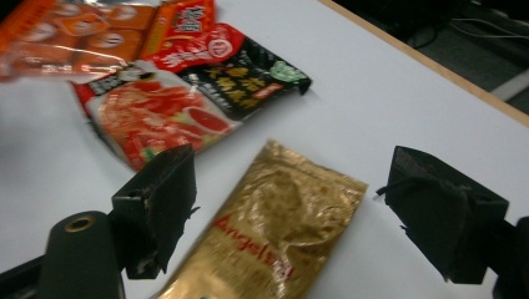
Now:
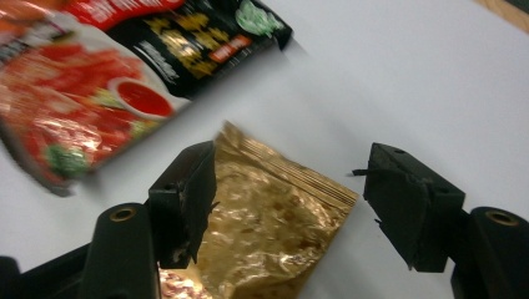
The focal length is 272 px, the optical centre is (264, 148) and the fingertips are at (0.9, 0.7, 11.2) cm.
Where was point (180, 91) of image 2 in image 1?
[234, 116]
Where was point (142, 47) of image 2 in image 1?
[203, 87]
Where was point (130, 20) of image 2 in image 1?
[193, 68]
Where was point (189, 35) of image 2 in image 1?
[236, 81]
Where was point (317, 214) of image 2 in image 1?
[339, 199]
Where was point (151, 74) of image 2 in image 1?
[211, 104]
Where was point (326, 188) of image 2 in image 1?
[344, 182]
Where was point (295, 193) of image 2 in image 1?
[322, 185]
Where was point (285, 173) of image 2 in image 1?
[314, 173]
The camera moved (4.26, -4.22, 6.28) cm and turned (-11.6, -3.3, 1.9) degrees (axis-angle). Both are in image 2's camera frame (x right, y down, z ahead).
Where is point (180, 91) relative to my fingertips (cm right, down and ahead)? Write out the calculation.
In image 1: (234, 116)
Lens distortion: small
Corrected for the turn = (234, 116) rotated by (11.6, 3.3, -1.9) degrees = (247, 59)
Shift in x = 247 - 180 = 67 px
Pixels from centre = 247 - 264 = -17 px
Depth = (focal length * move right - pixels from centre * move ahead) / shift = (272 * 4.26 - (-17) * 6.28) / 67 = (1158.72 - (-106.76)) / 67 = 1265.48 / 67 = 18.9 cm
Right of the camera = (x - centre x) * depth / focal length = (180 - 264) * 18.9 / 272 = -5.8 cm
Down from the camera = (y - centre y) * depth / focal length = (91 - 148) * 18.9 / 272 = -4.0 cm
From the fingertips = (right, down, depth) - fingertips = (-5.8, -4.0, 18.9) - (0.9, 0.7, 11.2) = (-6.7, -4.7, 7.7) cm
Between the fingers? no
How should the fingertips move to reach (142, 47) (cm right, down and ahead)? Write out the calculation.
In image 1: (203, 87)
Lens distortion: small
Corrected for the turn = (203, 87) rotated by (11.6, 3.3, -1.9) degrees = (213, 29)
Shift in x = 213 - 142 = 71 px
Pixels from centre = 213 - 264 = -51 px
Depth = (focal length * move right - pixels from centre * move ahead) / shift = (272 * 4.26 - (-51) * 6.28) / 71 = (1158.72 - (-320.28)) / 71 = 1479 / 71 = 20.8 cm
Right of the camera = (x - centre x) * depth / focal length = (142 - 264) * 20.8 / 272 = -9.3 cm
Down from the camera = (y - centre y) * depth / focal length = (47 - 148) * 20.8 / 272 = -7.7 cm
From the fingertips = (right, down, depth) - fingertips = (-9.3, -7.7, 20.8) - (0.9, 0.7, 11.2) = (-10.2, -8.4, 9.6) cm
Between the fingers? no
